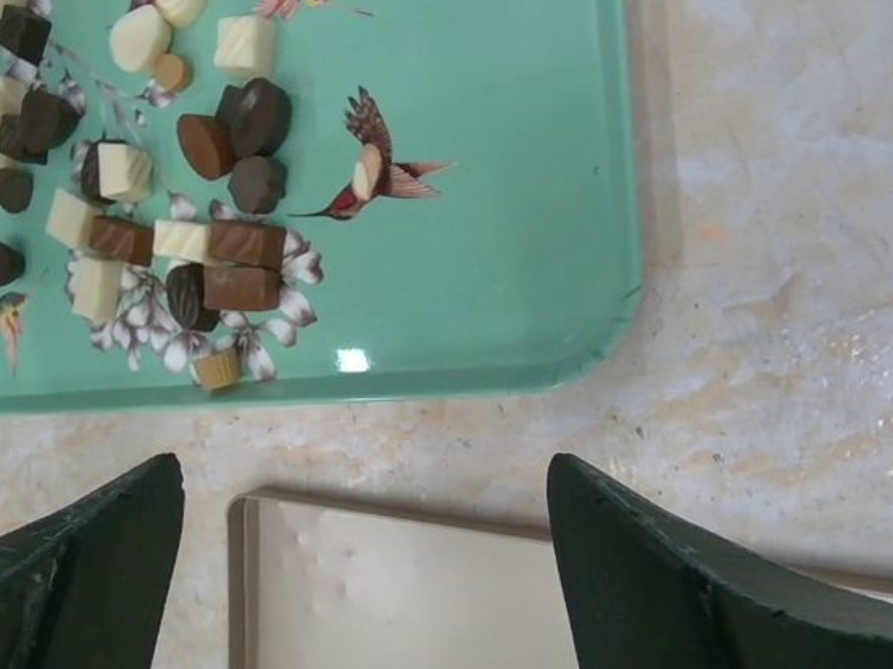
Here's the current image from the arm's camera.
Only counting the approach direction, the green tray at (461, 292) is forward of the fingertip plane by 0.138 m.
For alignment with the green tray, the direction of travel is right.
